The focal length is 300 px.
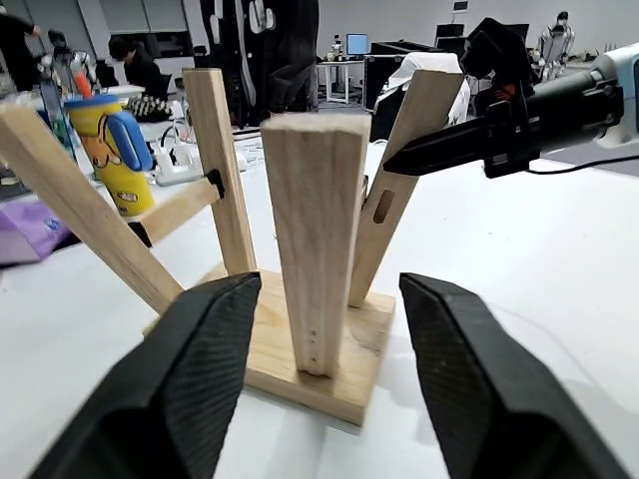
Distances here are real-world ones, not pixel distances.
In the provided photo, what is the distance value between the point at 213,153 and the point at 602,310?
1.355ft

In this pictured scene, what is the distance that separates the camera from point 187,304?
70mm

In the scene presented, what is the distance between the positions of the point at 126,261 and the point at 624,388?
15.05 inches

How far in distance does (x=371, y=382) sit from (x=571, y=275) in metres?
0.303

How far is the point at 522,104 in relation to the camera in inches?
7.92

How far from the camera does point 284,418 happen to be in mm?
237

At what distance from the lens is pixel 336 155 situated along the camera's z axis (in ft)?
0.375

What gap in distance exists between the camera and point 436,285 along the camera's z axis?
0.265 feet

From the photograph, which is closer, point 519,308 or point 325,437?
point 325,437

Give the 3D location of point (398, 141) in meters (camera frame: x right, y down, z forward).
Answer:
(0.058, -0.095, 0.240)

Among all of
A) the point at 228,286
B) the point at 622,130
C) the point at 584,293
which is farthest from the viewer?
the point at 584,293

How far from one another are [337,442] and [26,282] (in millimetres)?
441

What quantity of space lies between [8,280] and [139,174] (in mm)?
216

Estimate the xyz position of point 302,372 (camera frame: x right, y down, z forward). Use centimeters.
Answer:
(-1.9, 8.8, 23.8)

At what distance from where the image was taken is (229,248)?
29.5 centimetres

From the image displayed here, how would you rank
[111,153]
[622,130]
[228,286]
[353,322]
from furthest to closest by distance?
[111,153] → [353,322] → [622,130] → [228,286]

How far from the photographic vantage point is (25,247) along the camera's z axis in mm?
414

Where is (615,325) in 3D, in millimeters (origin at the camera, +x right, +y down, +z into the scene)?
(291, 65, 302)

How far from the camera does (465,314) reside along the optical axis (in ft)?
0.217

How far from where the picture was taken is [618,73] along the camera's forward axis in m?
0.184

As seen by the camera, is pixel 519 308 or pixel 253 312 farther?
pixel 519 308

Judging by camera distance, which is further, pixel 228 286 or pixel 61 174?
pixel 61 174
